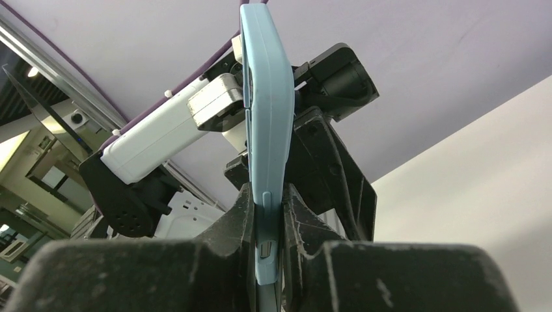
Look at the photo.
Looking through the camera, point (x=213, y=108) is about 0.20 meters away.
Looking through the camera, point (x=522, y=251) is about 0.35 meters away.
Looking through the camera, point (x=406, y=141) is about 0.67 meters away.
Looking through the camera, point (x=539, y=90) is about 0.51 meters away.
